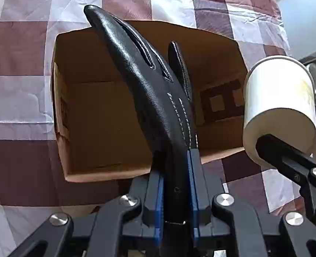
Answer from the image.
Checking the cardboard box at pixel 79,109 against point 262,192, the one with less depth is the cardboard box at pixel 79,109.
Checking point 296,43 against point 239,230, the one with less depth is point 239,230.
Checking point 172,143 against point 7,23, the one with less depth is point 172,143.
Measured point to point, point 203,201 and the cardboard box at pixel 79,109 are 31.9 cm apart.
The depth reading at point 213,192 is 8.7 cm.
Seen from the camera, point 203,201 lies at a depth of 8.0 cm.
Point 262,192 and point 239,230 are 47.2 cm apart.
